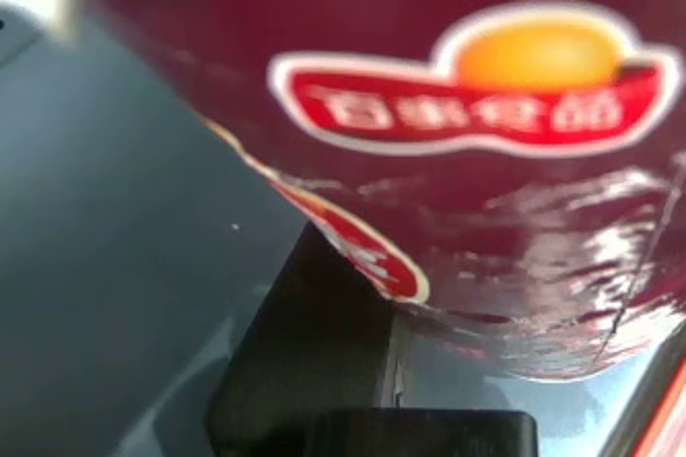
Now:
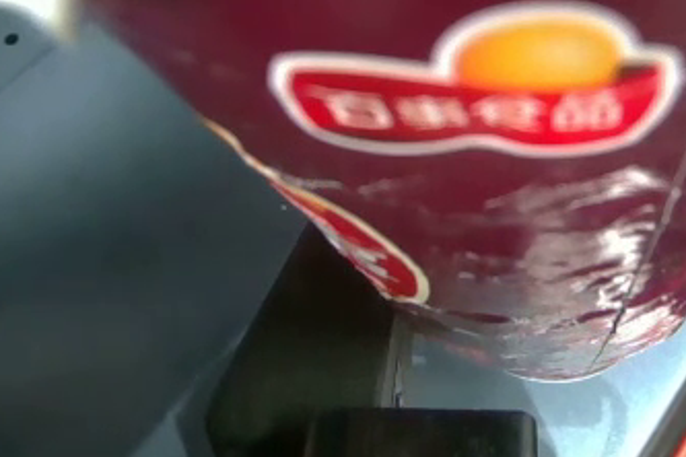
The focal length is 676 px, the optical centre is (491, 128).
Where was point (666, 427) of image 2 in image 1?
[625, 425]
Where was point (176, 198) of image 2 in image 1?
[123, 223]
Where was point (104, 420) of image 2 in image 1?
[53, 456]
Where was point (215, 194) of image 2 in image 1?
[164, 217]
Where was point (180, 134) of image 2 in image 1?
[125, 157]
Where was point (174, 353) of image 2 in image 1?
[125, 381]
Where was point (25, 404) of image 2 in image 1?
out of view
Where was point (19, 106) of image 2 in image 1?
out of view
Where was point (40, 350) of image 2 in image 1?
out of view
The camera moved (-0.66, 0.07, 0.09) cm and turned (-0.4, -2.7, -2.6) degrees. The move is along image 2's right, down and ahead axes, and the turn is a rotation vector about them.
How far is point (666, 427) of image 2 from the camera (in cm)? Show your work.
Match in image 1: (625, 425)
Lens distortion: small
Without the rotation = (625, 425) rotated by (0.4, 2.7, 2.6) degrees = (644, 429)
Parallax in x = 644 - 666 = -22 px
Pixels from centre = 644 - 491 = 153 px
Depth = (focal length * move right - pixels from centre * move ahead) / parallax = (676 * (-0.66) - 153 * 0.09) / (-22) = (-446.16 - 13.77) / (-22) = -459.93 / (-22) = 20.9 cm
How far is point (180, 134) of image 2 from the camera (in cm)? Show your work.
Match in image 1: (125, 157)
Lens distortion: small
Without the rotation = (125, 157) rotated by (0.4, 2.7, 2.6) degrees = (164, 136)
Parallax in x = 164 - 180 = -16 px
Pixels from centre = 164 - 491 = -327 px
Depth = (focal length * move right - pixels from centre * move ahead) / parallax = (676 * (-0.66) - (-327) * 0.09) / (-16) = (-446.16 - (-29.43)) / (-16) = -416.73 / (-16) = 26.0 cm
